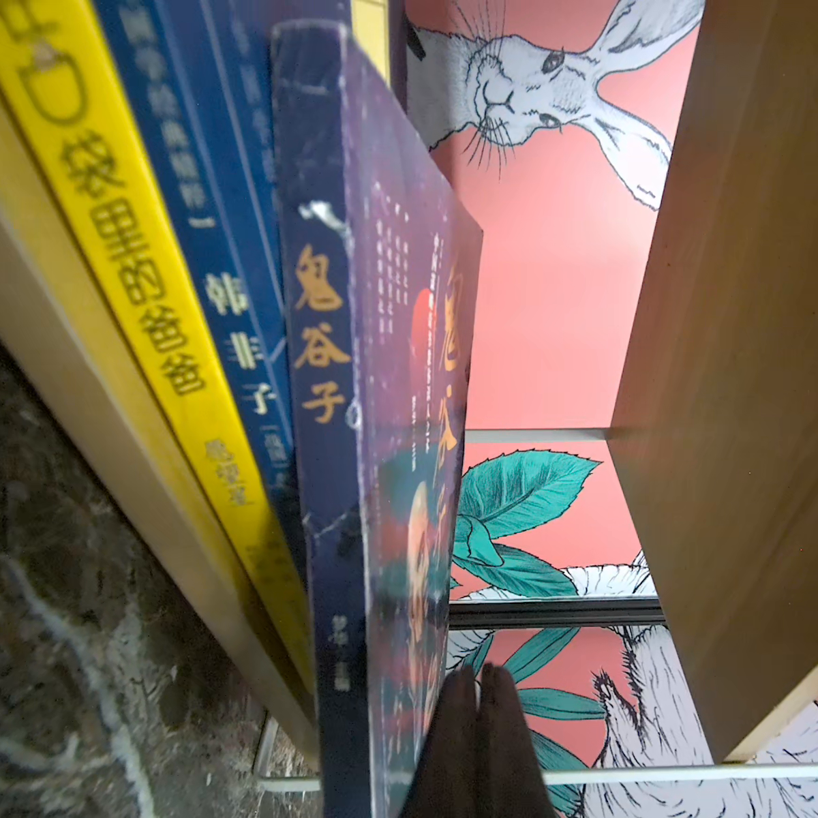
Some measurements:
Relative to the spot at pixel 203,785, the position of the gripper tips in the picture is higher.
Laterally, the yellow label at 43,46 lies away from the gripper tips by 4.8 cm left.
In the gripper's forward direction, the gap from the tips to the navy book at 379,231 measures 2.8 cm.
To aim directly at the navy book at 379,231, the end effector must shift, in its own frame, up.
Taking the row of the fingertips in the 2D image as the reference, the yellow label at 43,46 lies above it.
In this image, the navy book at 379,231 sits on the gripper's left.
